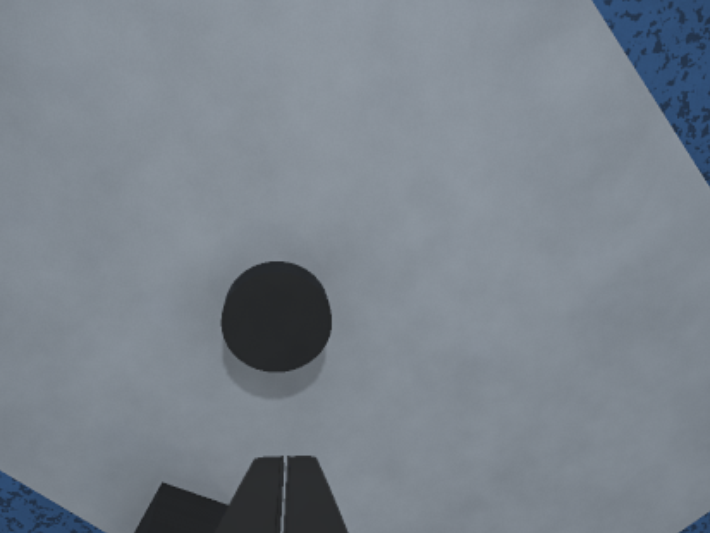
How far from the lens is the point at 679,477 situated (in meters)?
0.333

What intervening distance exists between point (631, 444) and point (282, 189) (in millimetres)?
268

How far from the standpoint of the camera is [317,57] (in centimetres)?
21.8

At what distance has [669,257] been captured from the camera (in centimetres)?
27.7

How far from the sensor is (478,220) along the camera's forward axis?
254mm

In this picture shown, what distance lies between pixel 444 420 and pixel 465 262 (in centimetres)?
9.7

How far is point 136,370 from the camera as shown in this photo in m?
0.252

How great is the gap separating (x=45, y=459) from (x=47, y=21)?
220mm

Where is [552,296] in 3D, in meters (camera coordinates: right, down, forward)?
(0.106, 0.017, 0.274)

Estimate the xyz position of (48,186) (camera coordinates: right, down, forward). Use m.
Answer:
(-0.138, -0.036, 0.217)

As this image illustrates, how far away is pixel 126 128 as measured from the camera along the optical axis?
0.214 m

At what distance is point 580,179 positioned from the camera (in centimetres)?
25.5

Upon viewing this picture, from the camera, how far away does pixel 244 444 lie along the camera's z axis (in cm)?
27.7

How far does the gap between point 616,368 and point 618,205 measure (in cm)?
9.9
